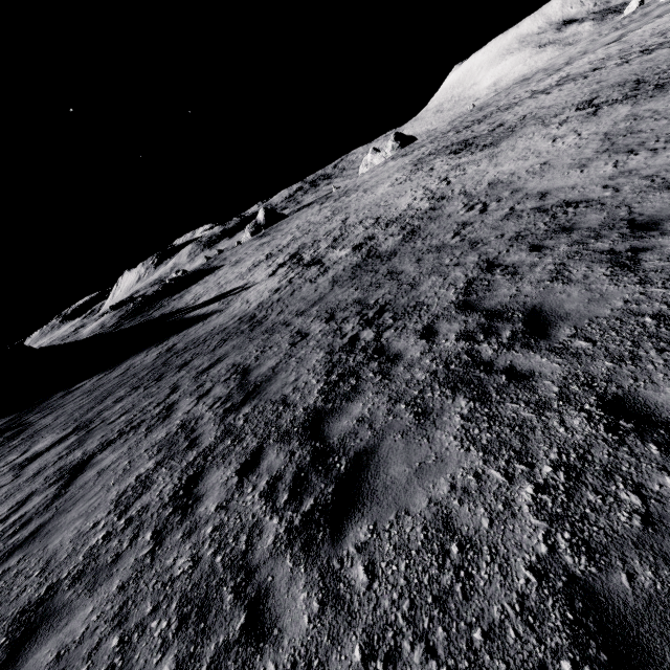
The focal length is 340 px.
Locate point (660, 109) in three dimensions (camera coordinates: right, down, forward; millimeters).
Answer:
(13539, -9397, 13953)

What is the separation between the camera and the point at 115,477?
255 inches

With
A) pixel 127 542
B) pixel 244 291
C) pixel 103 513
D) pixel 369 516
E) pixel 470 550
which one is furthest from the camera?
pixel 244 291

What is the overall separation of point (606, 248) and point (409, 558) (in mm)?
7282

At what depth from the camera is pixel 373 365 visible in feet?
21.5

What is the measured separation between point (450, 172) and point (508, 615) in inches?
1122

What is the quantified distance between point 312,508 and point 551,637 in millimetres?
2421

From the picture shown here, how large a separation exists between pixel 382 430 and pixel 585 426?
91.4 inches

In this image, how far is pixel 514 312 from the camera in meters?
6.15

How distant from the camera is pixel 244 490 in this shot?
469 centimetres

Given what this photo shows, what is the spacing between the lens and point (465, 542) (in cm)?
293

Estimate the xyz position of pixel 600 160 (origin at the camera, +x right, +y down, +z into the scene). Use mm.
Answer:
(9717, -6382, 12266)

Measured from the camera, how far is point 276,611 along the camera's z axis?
3.02 m

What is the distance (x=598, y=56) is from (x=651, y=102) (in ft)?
144

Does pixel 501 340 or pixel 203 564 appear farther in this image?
pixel 501 340

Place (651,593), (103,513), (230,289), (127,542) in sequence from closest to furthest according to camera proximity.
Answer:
1. (651,593)
2. (127,542)
3. (103,513)
4. (230,289)

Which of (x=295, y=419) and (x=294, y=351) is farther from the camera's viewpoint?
(x=294, y=351)

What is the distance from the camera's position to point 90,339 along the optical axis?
37531 millimetres

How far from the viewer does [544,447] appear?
3.47 m

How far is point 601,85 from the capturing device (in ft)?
84.7

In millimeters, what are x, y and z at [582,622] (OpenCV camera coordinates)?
(1625, 1887, 2199)

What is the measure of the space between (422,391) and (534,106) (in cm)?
4313

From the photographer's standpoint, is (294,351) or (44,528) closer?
(44,528)
